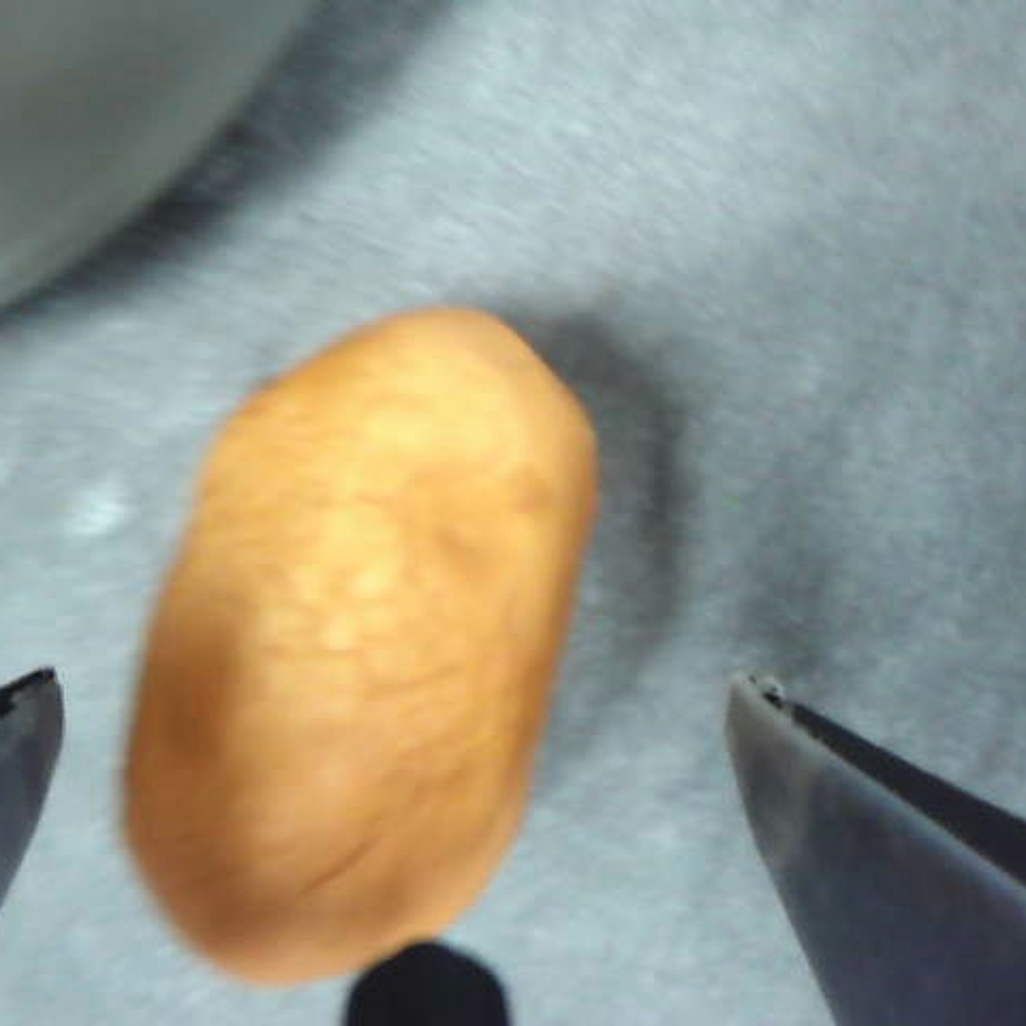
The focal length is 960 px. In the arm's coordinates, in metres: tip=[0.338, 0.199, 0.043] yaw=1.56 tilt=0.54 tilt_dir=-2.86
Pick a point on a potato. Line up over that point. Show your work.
Potato: pixel (366, 629)
Where the gripper would land: (413, 695)
Gap right in the image ≈ -0.002 m
Gap up in the image ≈ 0.008 m
Image right, in the arm's axes = (cos(yaw), sin(yaw)) = (cos(1.56), sin(1.56)) = (0.011, 1.000)
Image up, in the arm's axes = (-sin(yaw), cos(yaw)) = (-1.000, 0.011)
Move = gap right · image right + gap up · image up = -0.002 · (0.011, 1.000) + 0.008 · (-1.000, 0.011) = (-0.008, -0.002) m
Target = tip + move = (0.338, 0.199) + (-0.008, -0.002) = (0.330, 0.197) m
Length of the move = √((-0.008)² + (-0.002)²) = 0.008 m
Lined up already (within 0.02 m)? 0.008 < 0.02, so yes
